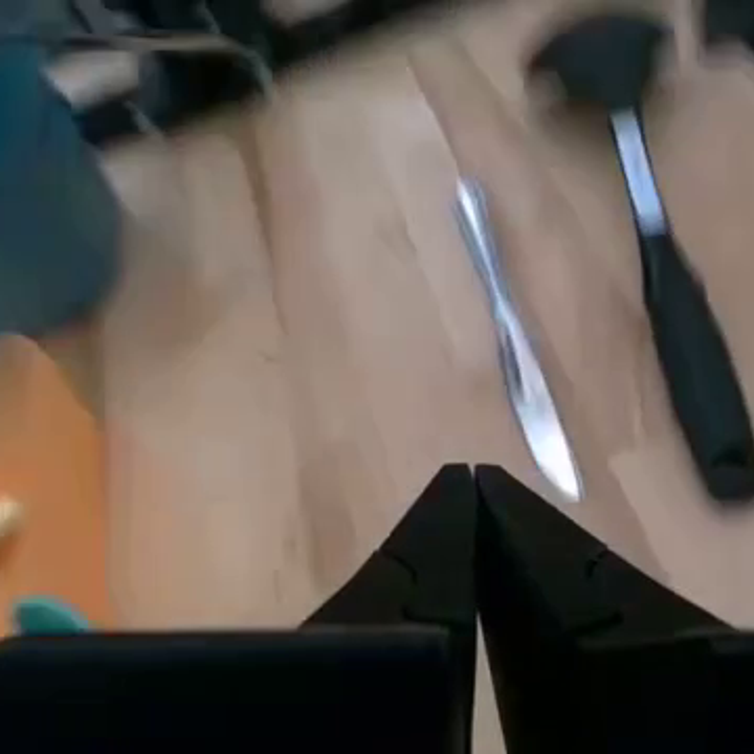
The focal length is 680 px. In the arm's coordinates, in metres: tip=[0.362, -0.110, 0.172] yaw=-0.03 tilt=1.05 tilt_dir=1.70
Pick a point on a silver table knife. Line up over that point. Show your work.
Silver table knife: pixel (528, 394)
Spot straight below the gripper: (573, 741)
Gap right in the picture ≈ 0.000 m
Gap up in the picture ≈ 0.155 m
Picture right, in the arm's axes = (cos(yaw), sin(yaw)) = (cos(-0.03), sin(-0.03)) = (1.000, -0.030)
Picture up, in the arm's axes = (-sin(yaw), cos(yaw)) = (0.030, 1.000)
Move = gap right × picture right + gap up × picture up = 0.000 × (1.000, -0.030) + 0.155 × (0.030, 1.000) = (0.005, 0.155) m
Target = tip + move = (0.362, -0.110) + (0.005, 0.155) = (0.367, 0.045) m
Distance to move = √(0.005² + 0.155²) = 0.155 m
Lined up to begin with (within 0.02 m)? 0.155 ≥ 0.02, so no
